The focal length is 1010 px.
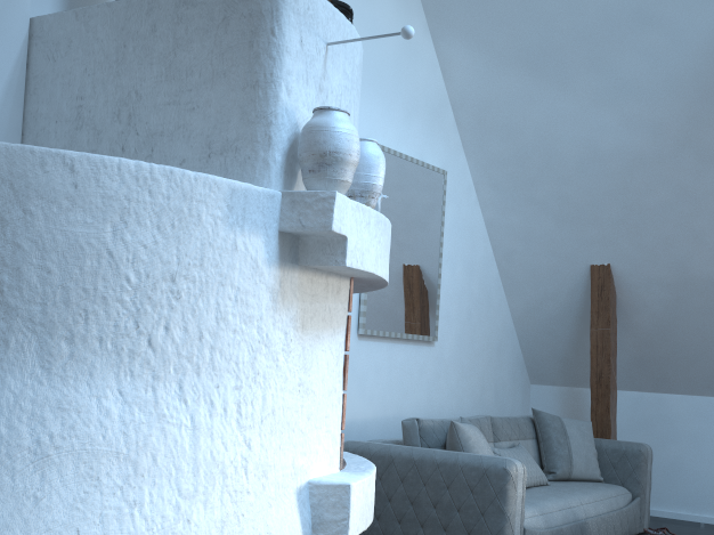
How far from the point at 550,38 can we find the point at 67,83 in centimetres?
368

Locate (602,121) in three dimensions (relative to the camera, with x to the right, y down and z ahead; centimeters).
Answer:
(161, -95, 671)

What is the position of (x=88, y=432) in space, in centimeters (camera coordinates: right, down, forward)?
(-72, 44, 267)

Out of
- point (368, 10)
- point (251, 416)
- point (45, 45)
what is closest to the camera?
point (251, 416)

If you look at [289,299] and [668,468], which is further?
[668,468]

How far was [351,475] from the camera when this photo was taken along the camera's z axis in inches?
141

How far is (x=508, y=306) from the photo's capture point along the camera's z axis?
8014 mm

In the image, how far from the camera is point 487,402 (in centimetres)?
771

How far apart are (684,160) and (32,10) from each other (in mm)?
4215

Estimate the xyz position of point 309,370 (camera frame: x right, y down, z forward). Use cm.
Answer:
(-16, 35, 341)

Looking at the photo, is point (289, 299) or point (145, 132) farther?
point (145, 132)

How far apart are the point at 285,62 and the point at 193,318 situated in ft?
3.03

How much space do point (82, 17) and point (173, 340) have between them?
4.94 ft

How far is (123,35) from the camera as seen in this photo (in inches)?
144

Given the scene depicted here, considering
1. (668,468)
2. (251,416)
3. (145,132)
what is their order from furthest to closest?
(668,468)
(145,132)
(251,416)

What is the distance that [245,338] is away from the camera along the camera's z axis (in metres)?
3.11

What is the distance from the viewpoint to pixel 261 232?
125 inches

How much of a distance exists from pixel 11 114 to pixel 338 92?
1252mm

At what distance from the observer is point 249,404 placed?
3097 mm

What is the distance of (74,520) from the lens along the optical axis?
99.7 inches

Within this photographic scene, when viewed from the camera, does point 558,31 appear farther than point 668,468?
No

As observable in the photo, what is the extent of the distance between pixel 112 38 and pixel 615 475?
15.5 ft

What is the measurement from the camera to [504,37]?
264 inches
